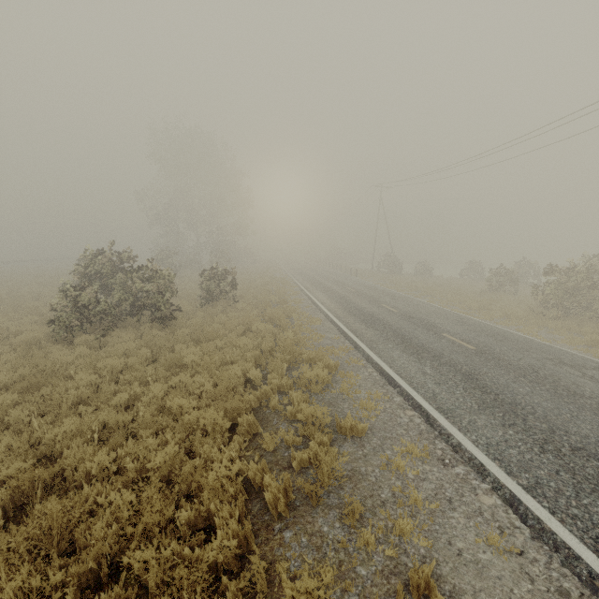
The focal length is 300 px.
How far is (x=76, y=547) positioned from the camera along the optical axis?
3.86 m

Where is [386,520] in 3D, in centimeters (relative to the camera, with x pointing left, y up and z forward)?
(-119, -304, 411)

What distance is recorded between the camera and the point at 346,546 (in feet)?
12.3

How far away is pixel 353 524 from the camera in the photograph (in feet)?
13.0

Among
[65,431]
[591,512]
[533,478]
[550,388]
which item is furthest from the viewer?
[550,388]

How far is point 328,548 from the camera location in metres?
3.72

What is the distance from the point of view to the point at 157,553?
132 inches

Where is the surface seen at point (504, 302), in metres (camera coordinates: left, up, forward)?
(-13.24, -0.21, 19.39)

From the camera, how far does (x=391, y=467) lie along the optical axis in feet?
16.8

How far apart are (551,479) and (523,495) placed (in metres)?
0.68

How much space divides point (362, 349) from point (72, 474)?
27.0 ft

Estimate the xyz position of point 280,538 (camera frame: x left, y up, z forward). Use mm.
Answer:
(249, -3110, 3895)

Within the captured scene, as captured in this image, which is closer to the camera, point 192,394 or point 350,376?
point 192,394

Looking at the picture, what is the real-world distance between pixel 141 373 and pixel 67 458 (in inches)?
125

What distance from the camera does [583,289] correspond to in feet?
50.3

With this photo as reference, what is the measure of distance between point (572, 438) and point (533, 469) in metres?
1.46

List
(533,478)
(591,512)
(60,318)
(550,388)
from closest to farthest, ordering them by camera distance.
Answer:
(591,512) < (533,478) < (550,388) < (60,318)

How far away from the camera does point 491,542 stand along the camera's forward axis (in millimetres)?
3789

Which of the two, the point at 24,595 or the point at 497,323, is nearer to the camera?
the point at 24,595

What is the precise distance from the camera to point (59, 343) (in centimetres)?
1073

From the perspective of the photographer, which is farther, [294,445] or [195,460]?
[294,445]

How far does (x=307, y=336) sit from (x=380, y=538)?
8.66 m

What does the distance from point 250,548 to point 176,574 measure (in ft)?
3.33
